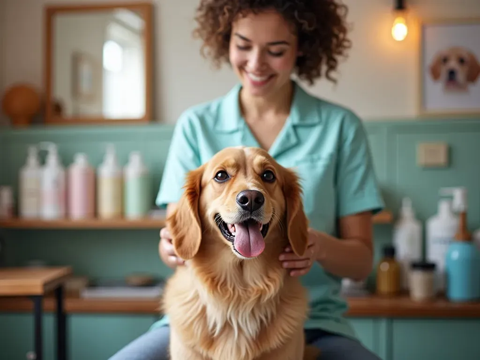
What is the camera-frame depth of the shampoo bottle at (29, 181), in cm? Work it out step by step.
Opposite edges: (30, 145), (29, 218)
Physical size parallel to the image plane ≈ 31.4 cm
Size in the image = √((30 − 29)² + (218 − 145)²) = 73 px
Focal length ≈ 590 px
Depth = focal length × physical size / size in the image = 590 × 31.4 / 73 = 253.8 cm
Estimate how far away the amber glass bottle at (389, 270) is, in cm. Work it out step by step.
Opposite edges: (388, 244), (388, 296)
Physical size parallel to the image plane ≈ 20.6 cm
Size in the image = 296 − 244 = 52 px
Depth = focal length × physical size / size in the image = 590 × 20.6 / 52 = 233.7 cm
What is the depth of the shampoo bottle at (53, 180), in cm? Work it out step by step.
Opposite edges: (53, 142), (53, 219)
Physical size parallel to the image plane ≈ 32.2 cm
Size in the image = 219 − 142 = 77 px
Depth = focal length × physical size / size in the image = 590 × 32.2 / 77 = 246.7 cm
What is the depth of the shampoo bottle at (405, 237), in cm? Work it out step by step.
Opposite edges: (407, 196), (407, 289)
Physical size parallel to the image plane ≈ 37.9 cm
Size in the image = 289 − 196 = 93 px
Depth = focal length × physical size / size in the image = 590 × 37.9 / 93 = 240.4 cm
